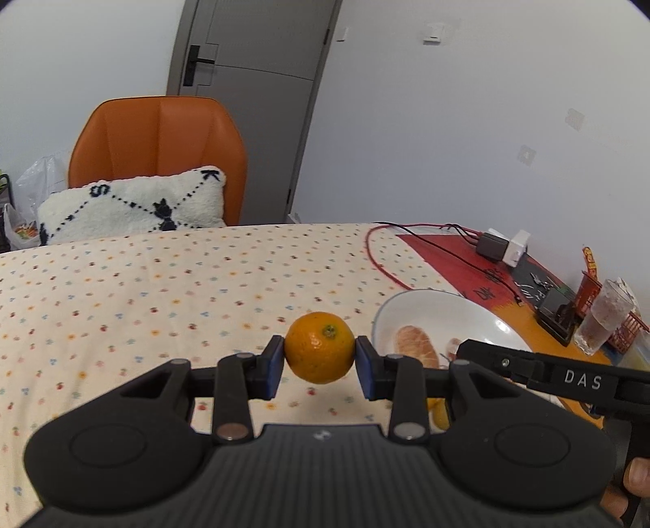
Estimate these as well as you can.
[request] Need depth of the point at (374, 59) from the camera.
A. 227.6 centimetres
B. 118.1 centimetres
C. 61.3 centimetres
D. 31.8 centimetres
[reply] B.
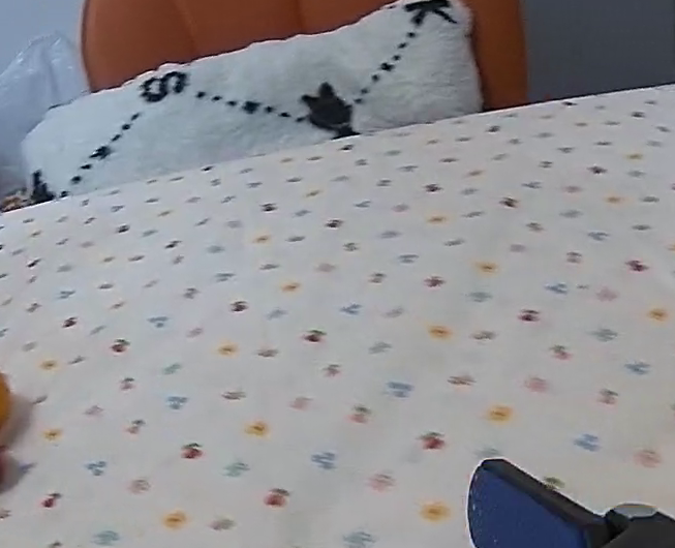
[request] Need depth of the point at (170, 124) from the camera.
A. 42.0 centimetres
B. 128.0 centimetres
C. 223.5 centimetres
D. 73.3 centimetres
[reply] D.
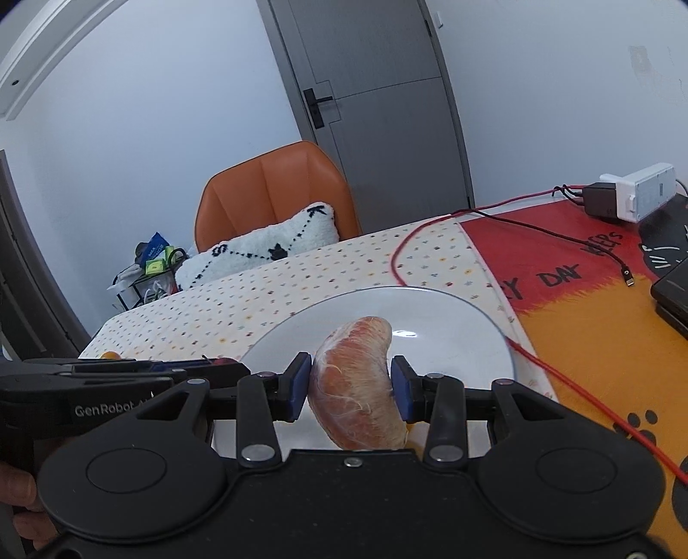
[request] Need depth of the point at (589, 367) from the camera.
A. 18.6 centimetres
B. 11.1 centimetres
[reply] A.
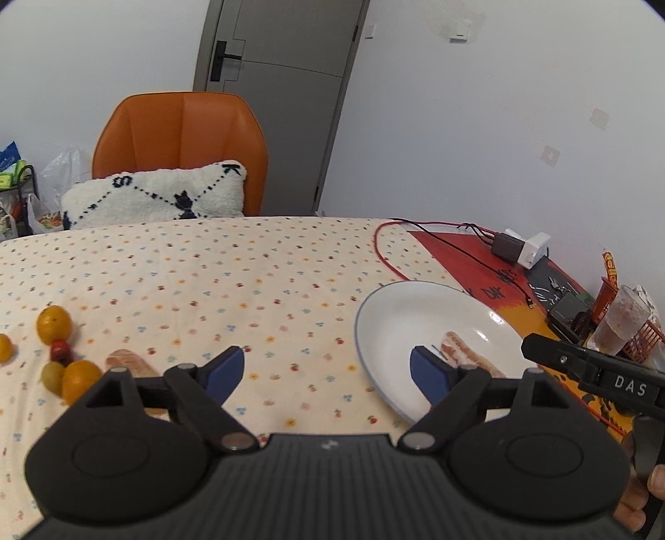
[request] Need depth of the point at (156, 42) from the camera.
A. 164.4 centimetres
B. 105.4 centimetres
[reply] B.
